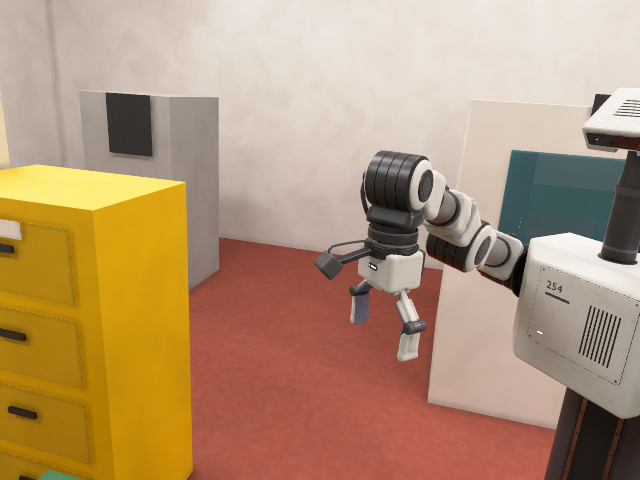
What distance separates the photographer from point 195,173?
3571 millimetres

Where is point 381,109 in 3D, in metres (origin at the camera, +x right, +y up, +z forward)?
(0.550, 1.168, 4.272)

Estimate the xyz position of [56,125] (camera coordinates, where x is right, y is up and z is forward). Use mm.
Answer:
(-2866, 1246, 5193)

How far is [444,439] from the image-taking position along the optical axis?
2.271 m

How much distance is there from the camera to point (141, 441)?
5.190ft

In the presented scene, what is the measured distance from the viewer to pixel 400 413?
7.995 feet

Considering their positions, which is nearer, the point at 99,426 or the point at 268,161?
the point at 99,426

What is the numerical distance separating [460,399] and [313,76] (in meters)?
3.085

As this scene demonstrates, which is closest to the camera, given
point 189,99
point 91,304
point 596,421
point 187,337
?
point 596,421

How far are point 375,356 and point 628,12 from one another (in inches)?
126.16

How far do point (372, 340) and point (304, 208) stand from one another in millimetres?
1926

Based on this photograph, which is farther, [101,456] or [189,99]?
[189,99]

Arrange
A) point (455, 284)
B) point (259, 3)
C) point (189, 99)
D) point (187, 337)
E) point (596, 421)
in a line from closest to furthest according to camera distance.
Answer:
point (596, 421), point (187, 337), point (455, 284), point (189, 99), point (259, 3)

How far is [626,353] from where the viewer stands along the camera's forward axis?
34.11 inches

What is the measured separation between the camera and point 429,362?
9.592 feet

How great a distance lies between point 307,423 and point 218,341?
0.936 meters

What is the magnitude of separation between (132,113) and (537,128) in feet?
8.194

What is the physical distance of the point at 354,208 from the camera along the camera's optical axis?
4590 millimetres

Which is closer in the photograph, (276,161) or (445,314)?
(445,314)

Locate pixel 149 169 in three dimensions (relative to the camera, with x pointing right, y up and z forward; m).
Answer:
(-1.177, 0.487, 3.297)

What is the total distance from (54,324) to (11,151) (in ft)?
13.806

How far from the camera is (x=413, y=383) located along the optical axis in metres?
2.699

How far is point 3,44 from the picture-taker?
176.01 inches
